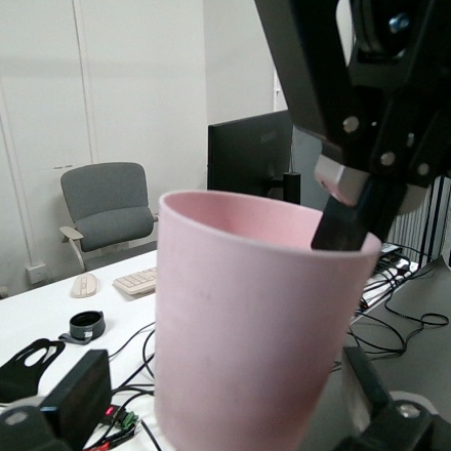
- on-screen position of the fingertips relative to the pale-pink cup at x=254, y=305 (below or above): Below
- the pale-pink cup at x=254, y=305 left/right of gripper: Right
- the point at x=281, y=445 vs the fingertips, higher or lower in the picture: Lower
